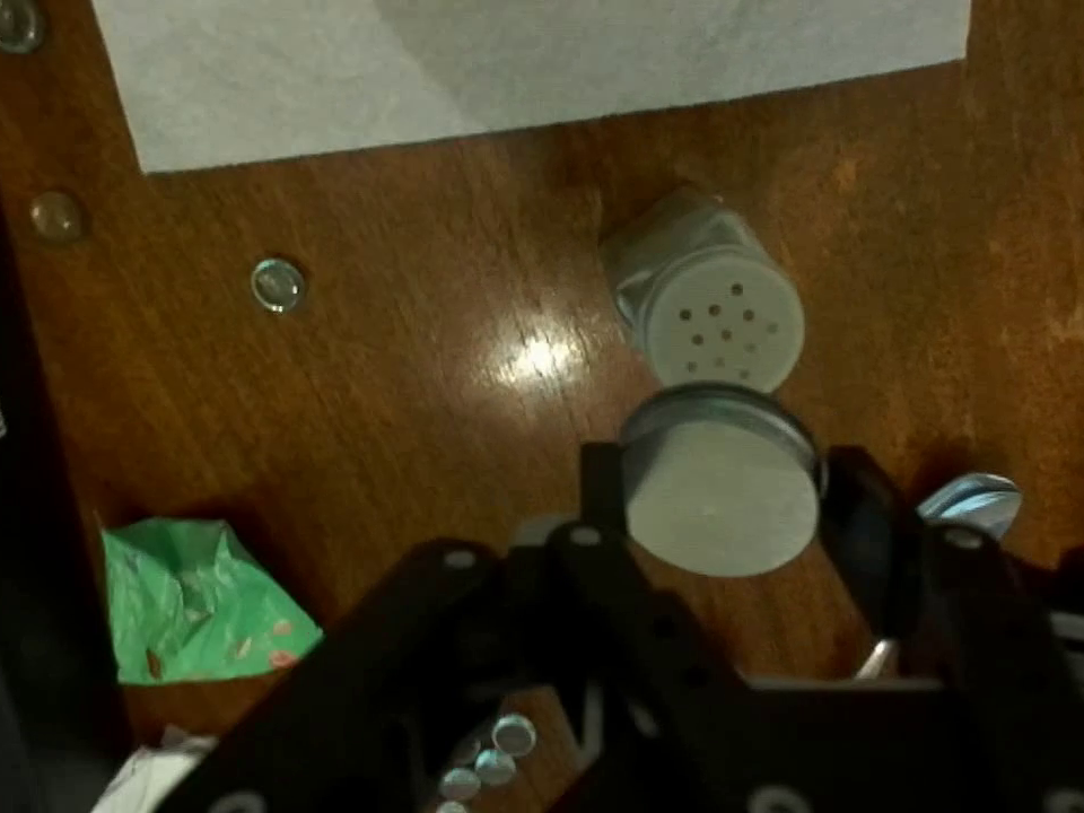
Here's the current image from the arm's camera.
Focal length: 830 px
breadth of the green wrapper: 73mm
the round silver lid z distance from camera: 163mm
Euclidean distance the round silver lid at (720, 498) to the green wrapper at (201, 604): 238mm
